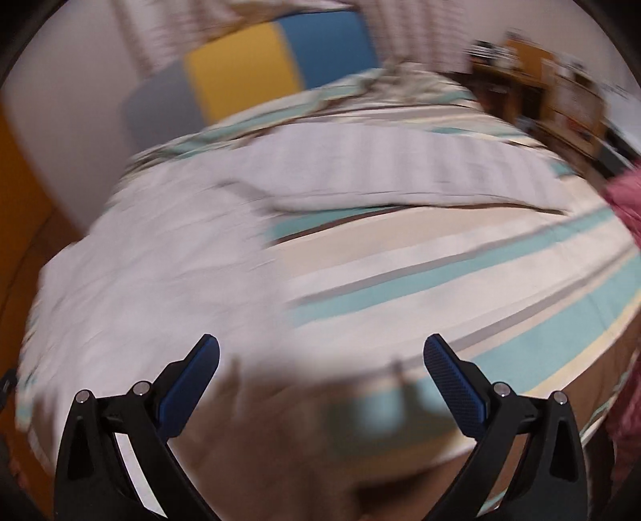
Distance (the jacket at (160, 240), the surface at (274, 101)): 81.0 centimetres.
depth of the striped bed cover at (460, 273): 18.7 centimetres.
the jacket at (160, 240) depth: 25.3 centimetres.
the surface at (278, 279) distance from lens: 20.0 centimetres.
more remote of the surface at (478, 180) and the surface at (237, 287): The surface at (478, 180).
